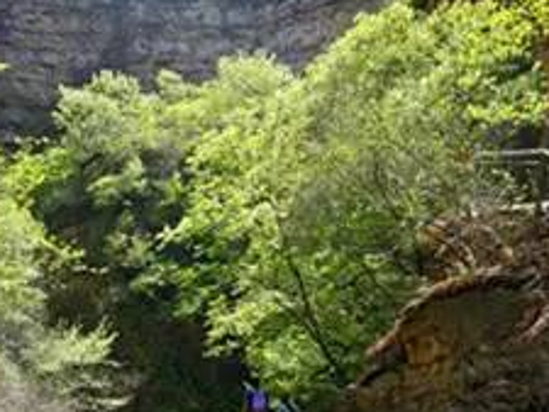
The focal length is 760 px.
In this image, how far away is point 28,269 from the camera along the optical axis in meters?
15.9

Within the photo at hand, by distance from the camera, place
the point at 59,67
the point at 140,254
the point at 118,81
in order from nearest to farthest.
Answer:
the point at 140,254, the point at 118,81, the point at 59,67

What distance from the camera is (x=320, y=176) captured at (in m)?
16.2

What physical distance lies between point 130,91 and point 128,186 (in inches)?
219

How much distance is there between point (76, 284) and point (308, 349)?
1320 centimetres

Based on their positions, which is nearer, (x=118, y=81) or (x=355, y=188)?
(x=355, y=188)

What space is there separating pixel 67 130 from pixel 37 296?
16871 mm

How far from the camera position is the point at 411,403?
1126 cm

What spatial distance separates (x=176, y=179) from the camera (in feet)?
89.3

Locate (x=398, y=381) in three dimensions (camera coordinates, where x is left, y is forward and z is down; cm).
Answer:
(-189, 1172, 266)

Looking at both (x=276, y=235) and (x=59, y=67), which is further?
(x=59, y=67)

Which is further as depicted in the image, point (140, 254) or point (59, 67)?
point (59, 67)

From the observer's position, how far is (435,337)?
10709 millimetres

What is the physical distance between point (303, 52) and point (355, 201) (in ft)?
80.3

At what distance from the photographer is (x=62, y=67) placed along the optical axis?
129 feet

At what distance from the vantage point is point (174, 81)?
112ft

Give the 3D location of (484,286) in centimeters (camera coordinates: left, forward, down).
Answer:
(-284, 1035, 107)

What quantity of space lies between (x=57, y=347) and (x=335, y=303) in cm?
823

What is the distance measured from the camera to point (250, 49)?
39978mm

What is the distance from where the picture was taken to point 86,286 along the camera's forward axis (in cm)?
2848

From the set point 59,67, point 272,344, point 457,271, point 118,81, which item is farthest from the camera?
point 59,67

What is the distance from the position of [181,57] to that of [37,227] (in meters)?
23.2

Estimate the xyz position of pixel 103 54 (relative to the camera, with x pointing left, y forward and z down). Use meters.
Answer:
(9.19, 40.20, -8.17)
